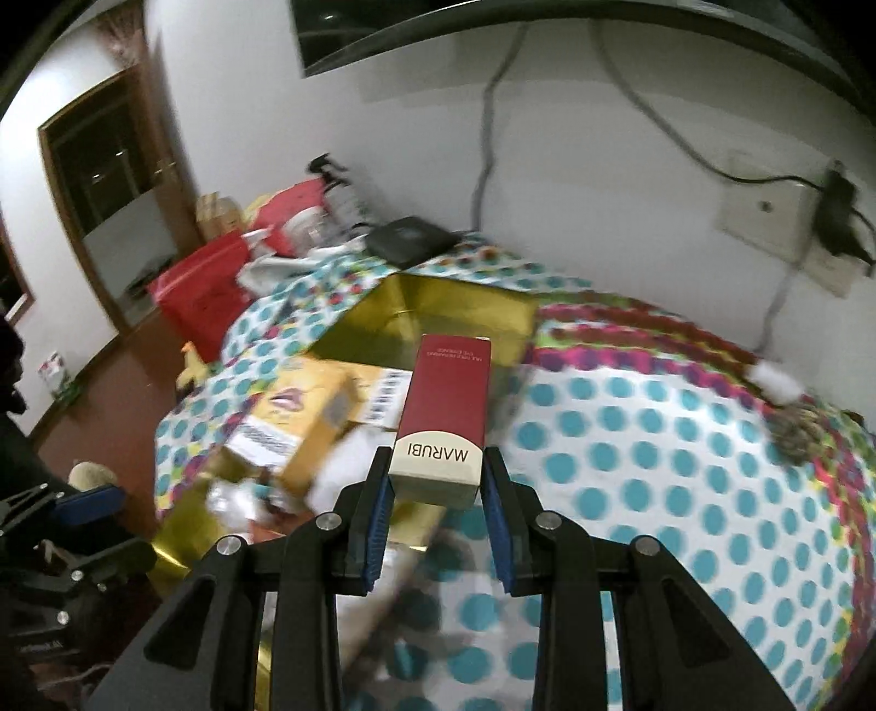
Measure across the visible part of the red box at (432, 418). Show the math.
True span ≈ 2.7 cm
Edges: (402, 416), (484, 424)
Span in pixels = √((484 − 402)² + (424 − 416)²) = 82 px
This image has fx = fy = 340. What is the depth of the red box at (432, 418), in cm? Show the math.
Distance from the camera = focal length × true span / span in pixels = 340 × 2.7 / 82 = 11.2 cm
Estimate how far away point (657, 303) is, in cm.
31.7
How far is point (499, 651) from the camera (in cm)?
13.4
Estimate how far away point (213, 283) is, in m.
0.404
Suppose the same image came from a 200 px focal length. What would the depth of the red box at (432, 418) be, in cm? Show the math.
Distance from the camera = focal length × true span / span in pixels = 200 × 2.7 / 82 = 6.6 cm
